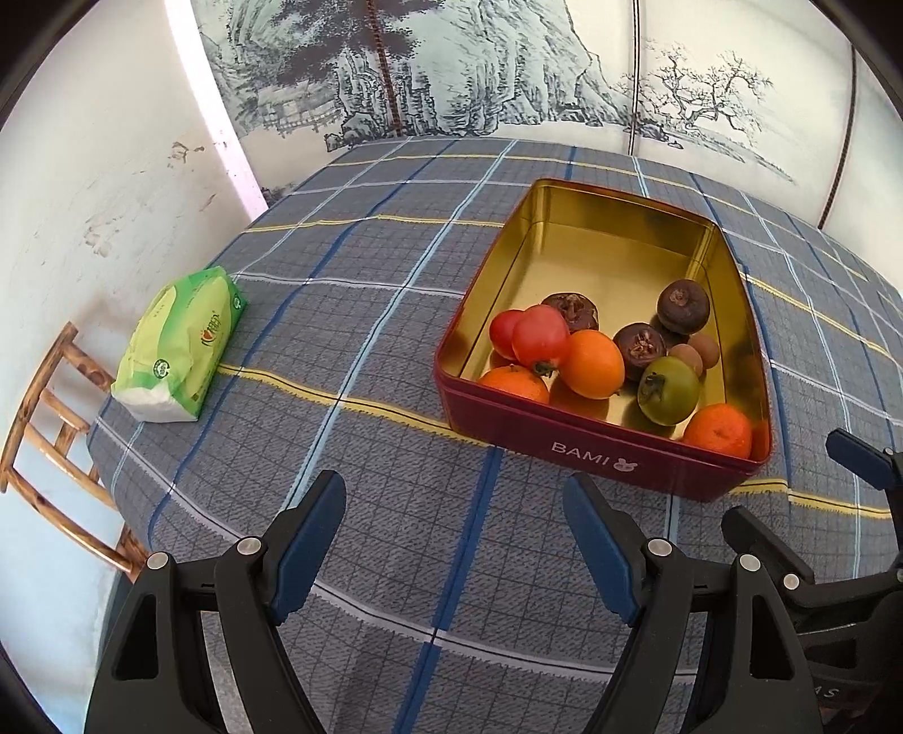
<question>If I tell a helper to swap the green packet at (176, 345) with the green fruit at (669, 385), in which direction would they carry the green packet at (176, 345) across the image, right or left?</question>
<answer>Right.</answer>
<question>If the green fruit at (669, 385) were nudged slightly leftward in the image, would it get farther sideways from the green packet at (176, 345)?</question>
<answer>No.</answer>
